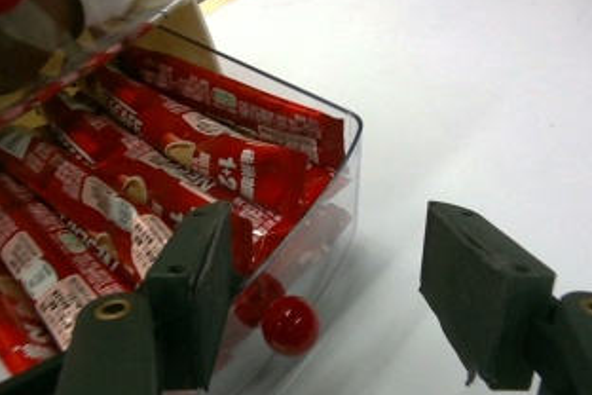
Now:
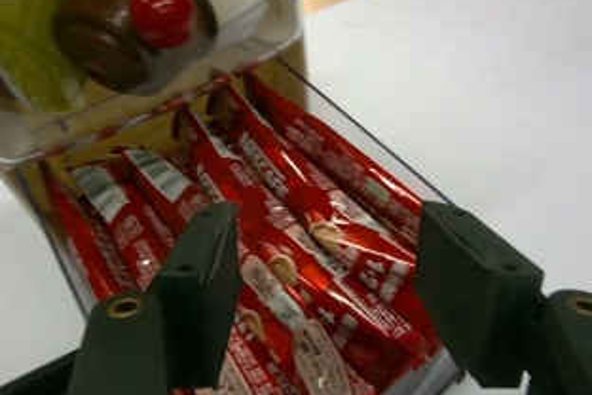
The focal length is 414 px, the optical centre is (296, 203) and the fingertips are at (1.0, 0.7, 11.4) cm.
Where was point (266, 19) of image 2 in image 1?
out of view
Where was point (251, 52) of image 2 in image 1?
[133, 22]
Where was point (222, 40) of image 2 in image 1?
[95, 13]
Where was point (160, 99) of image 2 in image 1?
[27, 91]
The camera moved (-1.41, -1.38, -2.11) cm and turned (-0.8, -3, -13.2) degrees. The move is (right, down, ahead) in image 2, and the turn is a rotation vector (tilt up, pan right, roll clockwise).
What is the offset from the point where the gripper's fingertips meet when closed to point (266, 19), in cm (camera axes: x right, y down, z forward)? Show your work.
In image 1: out of view, so can't triangulate
Estimated depth: about 16.3 cm
Right of the camera = (x - centre x) * depth / focal length = (266 - 296) * 16.3 / 414 = -1.2 cm
Down from the camera = (y - centre y) * depth / focal length = (19 - 203) * 16.3 / 414 = -7.2 cm
From the fingertips = (right, down, depth) - fingertips = (-1.2, -7.2, 16.3) - (1.0, 0.7, 11.4) = (-2.2, -7.9, 4.9) cm
Would closing now pinch that exact spot? no
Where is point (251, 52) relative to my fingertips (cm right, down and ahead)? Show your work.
In image 1: (133, 22)
Lens distortion: small
Corrected for the turn = (133, 22) rotated by (0.8, 3, 13.2) degrees = (202, -12)
Parallax in y = -12 - 52 = -64 px
Pixels from centre = -12 - 203 = -215 px
Depth = (focal length * move down - pixels from centre * move ahead) / parallax = (414 * (-1.38) - (-215) * (-2.11)) / (-64) = (-571.32 - 453.65) / (-64) = -1024.97 / (-64) = 16.0 cm
Right of the camera = (x - centre x) * depth / focal length = (251 - 296) * 16.0 / 414 = -1.7 cm
Down from the camera = (y - centre y) * depth / focal length = (52 - 203) * 16.0 / 414 = -5.8 cm
From the fingertips = (right, down, depth) - fingertips = (-1.7, -5.8, 16.0) - (1.0, 0.7, 11.4) = (-2.7, -6.5, 4.6) cm
Would closing now pinch that exact spot? no
